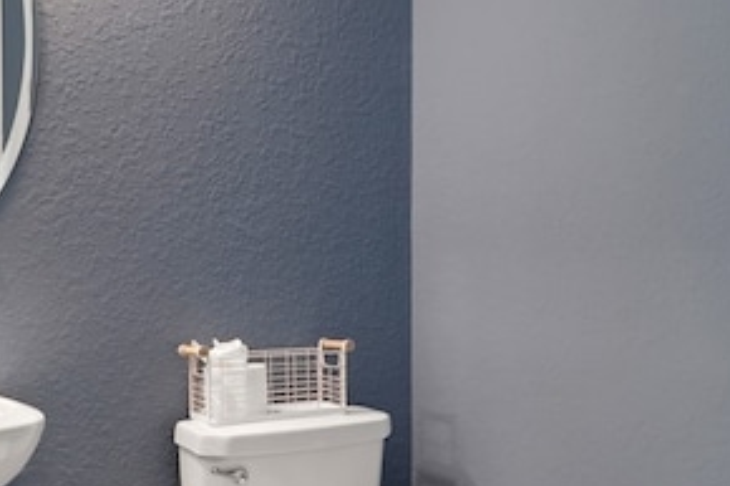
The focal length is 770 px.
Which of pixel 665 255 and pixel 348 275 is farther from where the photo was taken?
pixel 348 275

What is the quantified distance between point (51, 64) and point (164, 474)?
0.84 metres

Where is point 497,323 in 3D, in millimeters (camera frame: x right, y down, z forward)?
(285, 173, 1611)

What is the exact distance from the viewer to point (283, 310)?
174 cm

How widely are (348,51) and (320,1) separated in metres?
0.13

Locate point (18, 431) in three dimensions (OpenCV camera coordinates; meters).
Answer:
(-0.50, 0.28, 1.17)

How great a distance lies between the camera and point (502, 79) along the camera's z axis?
5.36 feet

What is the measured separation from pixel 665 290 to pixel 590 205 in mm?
231

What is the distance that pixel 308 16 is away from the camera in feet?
5.97

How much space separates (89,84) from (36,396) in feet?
2.00

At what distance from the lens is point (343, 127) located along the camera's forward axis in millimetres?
1841

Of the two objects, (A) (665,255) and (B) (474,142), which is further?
(B) (474,142)

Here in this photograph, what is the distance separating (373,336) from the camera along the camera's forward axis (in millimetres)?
1841

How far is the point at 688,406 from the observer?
3.91 feet

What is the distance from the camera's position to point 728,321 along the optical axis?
3.74 feet

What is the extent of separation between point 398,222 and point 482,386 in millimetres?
468

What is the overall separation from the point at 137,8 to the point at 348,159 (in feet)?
1.77

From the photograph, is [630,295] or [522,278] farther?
[522,278]

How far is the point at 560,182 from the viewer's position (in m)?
1.47

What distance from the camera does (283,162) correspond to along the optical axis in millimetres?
1764

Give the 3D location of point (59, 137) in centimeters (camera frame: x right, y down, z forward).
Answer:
(-57, -20, 156)
